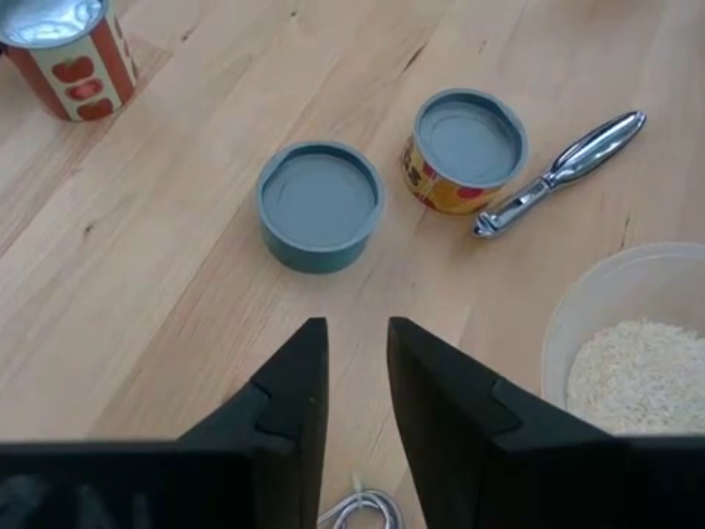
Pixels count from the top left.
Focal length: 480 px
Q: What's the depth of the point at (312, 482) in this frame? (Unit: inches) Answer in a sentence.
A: From the lens, the point at (312, 482) is about 3.0 inches away.
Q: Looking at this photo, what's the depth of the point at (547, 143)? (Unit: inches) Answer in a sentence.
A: From the viewpoint of this photo, the point at (547, 143) is 12.4 inches away.
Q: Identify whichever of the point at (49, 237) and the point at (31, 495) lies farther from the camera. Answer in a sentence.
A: Given the point at (49, 237) and the point at (31, 495), the farther one from the lens is the point at (49, 237).
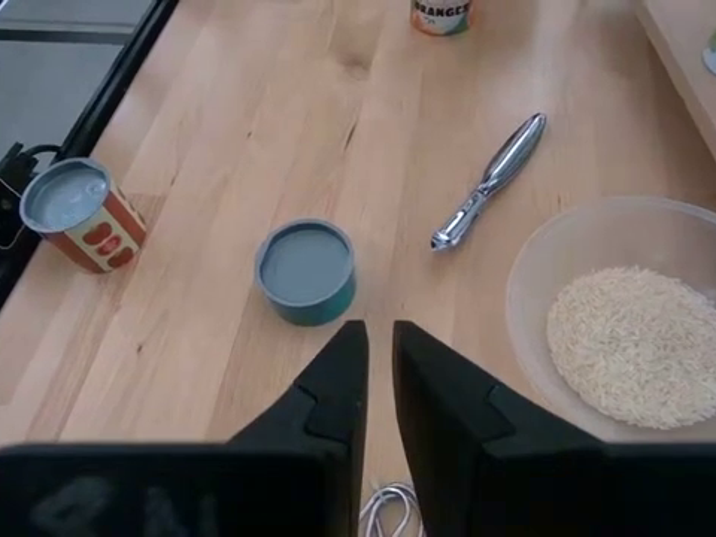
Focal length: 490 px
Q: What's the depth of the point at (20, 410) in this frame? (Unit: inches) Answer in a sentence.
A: From the lens, the point at (20, 410) is about 12.1 inches away.
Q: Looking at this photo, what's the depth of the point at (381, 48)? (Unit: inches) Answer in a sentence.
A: From the viewpoint of this photo, the point at (381, 48) is 18.0 inches away.
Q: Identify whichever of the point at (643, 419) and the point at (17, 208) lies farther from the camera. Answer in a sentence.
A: Given the point at (643, 419) and the point at (17, 208), the farther one from the lens is the point at (17, 208).
